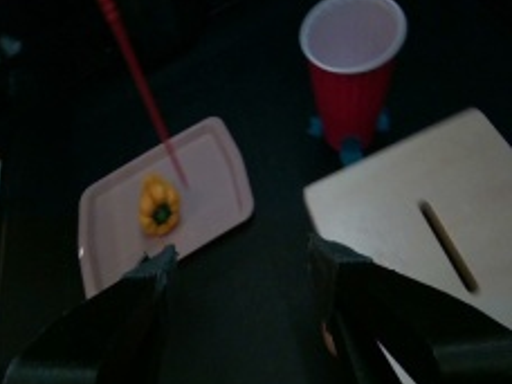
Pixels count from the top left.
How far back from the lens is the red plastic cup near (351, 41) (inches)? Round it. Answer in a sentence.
From where the picture was taken, the red plastic cup near (351, 41) is about 16 in away.
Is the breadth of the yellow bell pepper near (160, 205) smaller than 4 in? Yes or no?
Yes
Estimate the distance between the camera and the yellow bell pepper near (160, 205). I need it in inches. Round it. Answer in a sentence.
The yellow bell pepper near (160, 205) is at a depth of 16 in.
